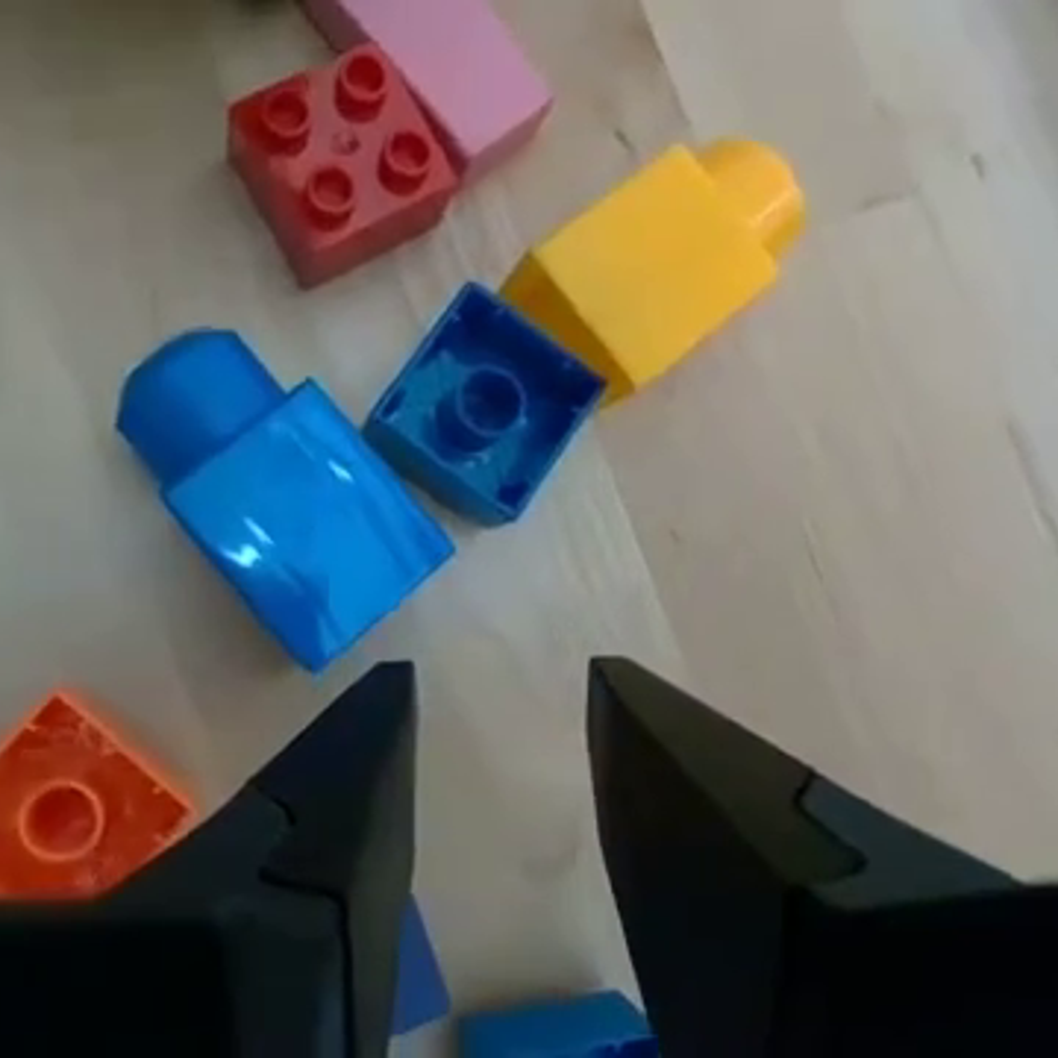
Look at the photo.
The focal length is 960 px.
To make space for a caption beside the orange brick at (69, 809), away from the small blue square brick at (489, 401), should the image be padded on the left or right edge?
Left
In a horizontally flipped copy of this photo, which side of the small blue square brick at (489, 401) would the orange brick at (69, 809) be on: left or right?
Right
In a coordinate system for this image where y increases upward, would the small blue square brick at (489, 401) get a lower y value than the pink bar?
Yes
